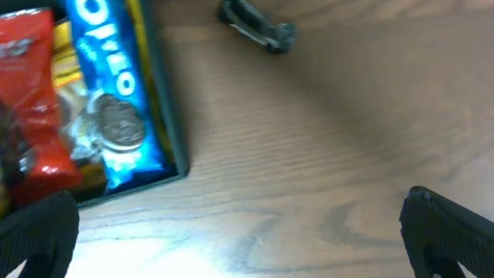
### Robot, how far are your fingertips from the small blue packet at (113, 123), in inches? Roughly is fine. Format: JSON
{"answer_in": 7}

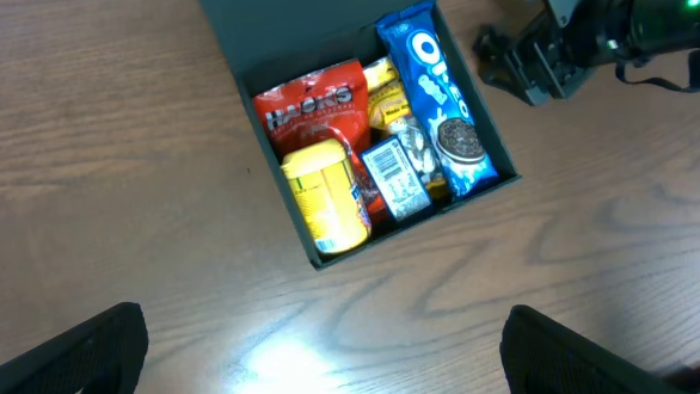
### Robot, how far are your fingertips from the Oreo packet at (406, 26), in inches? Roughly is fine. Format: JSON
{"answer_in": 12}

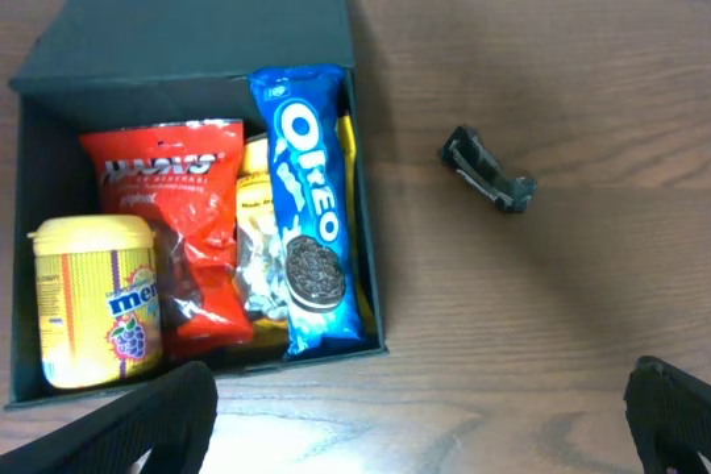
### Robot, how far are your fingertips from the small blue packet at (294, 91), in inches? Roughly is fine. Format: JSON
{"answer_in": 8}

